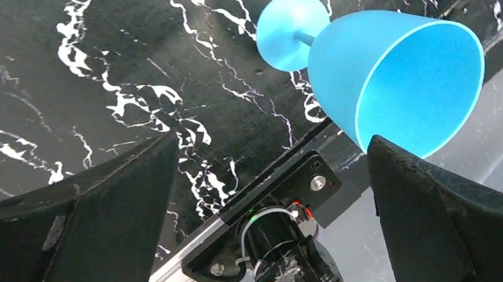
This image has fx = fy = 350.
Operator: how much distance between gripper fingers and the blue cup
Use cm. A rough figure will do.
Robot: 12 centimeters.
